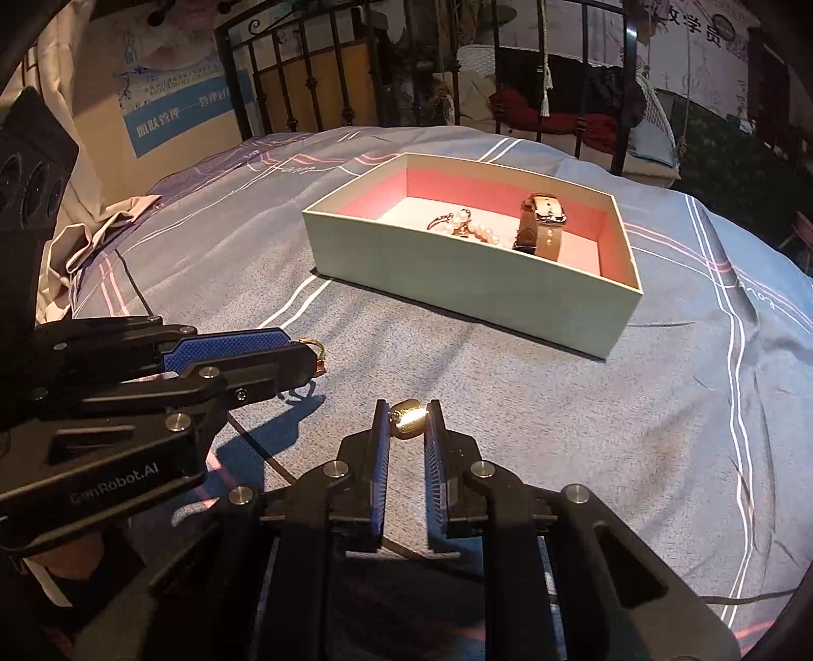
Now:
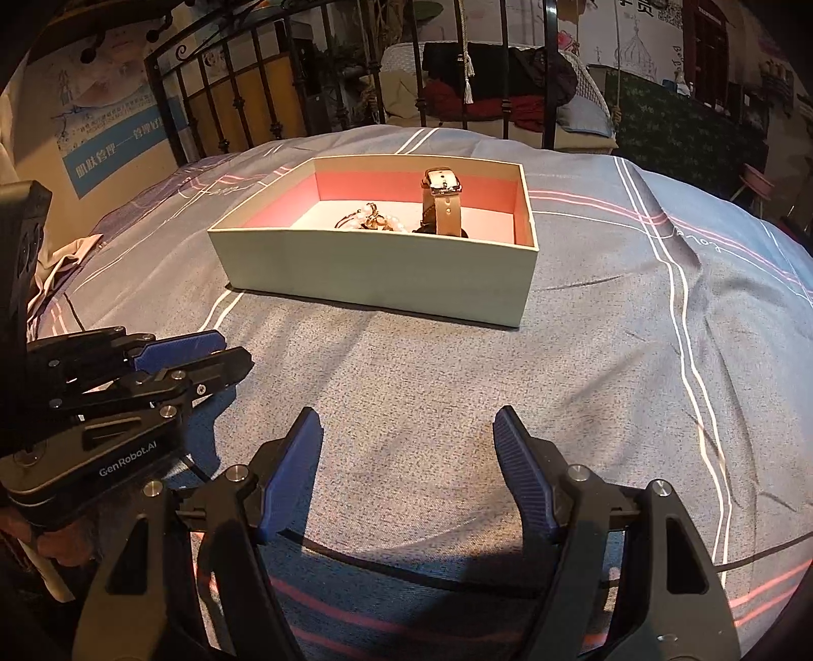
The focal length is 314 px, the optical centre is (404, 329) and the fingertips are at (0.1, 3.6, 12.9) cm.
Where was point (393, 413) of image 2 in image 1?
[494, 429]
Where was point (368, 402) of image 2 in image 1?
[471, 416]
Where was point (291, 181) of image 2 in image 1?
[384, 174]
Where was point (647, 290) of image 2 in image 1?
[713, 340]
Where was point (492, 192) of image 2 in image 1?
[582, 218]
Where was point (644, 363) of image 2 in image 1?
[705, 409]
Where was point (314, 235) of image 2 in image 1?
[414, 235]
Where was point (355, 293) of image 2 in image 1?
[455, 302]
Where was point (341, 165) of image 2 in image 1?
[433, 165]
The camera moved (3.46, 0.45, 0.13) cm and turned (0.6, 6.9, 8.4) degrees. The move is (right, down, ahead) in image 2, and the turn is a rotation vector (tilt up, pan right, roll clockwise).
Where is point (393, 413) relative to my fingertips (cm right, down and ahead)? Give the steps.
Same point in image 1: (494, 429)
Lens distortion: too large to triangulate
Estimated depth ~ 13.1 cm
Right of the camera = (x - centre x) * depth / focal length = (393 - 404) * 13.1 / 314 = -0.5 cm
Down from the camera = (y - centre y) * depth / focal length = (413 - 329) * 13.1 / 314 = 3.5 cm
Offset = (right, down, depth) - fingertips = (-0.5, 3.5, 13.1) - (0.1, 3.6, 12.9) = (-0.6, -0.1, 0.2) cm
Between the fingers? yes
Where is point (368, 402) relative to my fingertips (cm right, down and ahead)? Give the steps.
Same point in image 1: (471, 416)
Lens distortion: small
Corrected for the turn = (471, 416) rotated by (-0.6, -6.9, -8.4) degrees = (444, 410)
Shift in x = 444 - 368 = 76 px
Pixels from centre = 444 - 404 = 40 px
Depth = (focal length * move right - pixels from centre * move ahead) / shift = (314 * 3.46 - 40 * 0.13) / 76 = (1086.44 - 5.2) / 76 = 1081.24 / 76 = 14.2 cm
Right of the camera = (x - centre x) * depth / focal length = (368 - 404) * 14.2 / 314 = -1.6 cm
Down from the camera = (y - centre y) * depth / focal length = (402 - 329) * 14.2 / 314 = 3.3 cm
Offset = (right, down, depth) - fingertips = (-1.6, 3.3, 14.2) - (0.1, 3.6, 12.9) = (-1.7, -0.3, 1.3) cm
Between the fingers? maybe
